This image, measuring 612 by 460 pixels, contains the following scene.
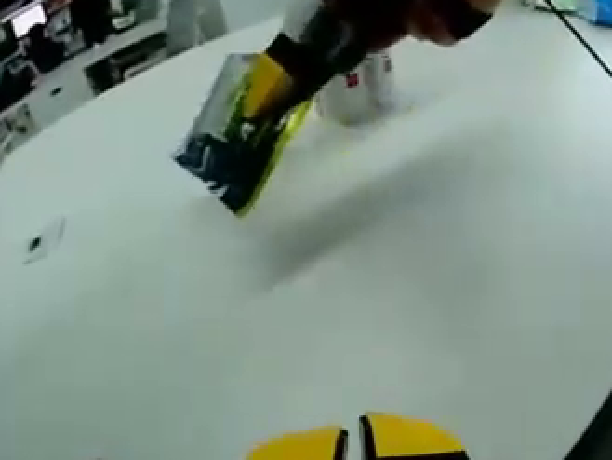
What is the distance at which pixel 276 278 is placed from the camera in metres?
0.273

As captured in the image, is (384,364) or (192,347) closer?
(384,364)

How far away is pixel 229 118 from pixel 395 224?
0.152 meters

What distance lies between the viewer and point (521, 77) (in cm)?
44.0

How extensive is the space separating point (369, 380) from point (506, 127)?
0.293 meters

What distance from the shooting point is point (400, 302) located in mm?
233

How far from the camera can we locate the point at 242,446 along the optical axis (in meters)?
0.186

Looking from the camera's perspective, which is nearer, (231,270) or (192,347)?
(192,347)

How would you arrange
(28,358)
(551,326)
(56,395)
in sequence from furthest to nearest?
(28,358) → (56,395) → (551,326)

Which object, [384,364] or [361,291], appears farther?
[361,291]

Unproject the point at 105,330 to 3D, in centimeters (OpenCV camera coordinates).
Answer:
(-15.9, 7.7, 27.4)

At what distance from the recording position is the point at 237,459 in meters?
0.181

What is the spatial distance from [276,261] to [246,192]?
54mm

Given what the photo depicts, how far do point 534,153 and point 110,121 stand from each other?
2.363ft

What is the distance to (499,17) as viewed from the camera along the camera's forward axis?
70.2 cm

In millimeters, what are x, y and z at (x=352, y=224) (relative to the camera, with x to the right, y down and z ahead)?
(35, -4, 297)

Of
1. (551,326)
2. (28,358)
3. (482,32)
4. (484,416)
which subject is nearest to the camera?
(484,416)

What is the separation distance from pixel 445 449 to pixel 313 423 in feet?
0.408

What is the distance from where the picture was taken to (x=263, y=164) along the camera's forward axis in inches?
10.74

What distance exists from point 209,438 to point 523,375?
0.174 meters

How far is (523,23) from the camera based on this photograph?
648 millimetres

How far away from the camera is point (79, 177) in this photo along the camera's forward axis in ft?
1.708

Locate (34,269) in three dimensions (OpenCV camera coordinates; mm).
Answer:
(-311, 42, 370)
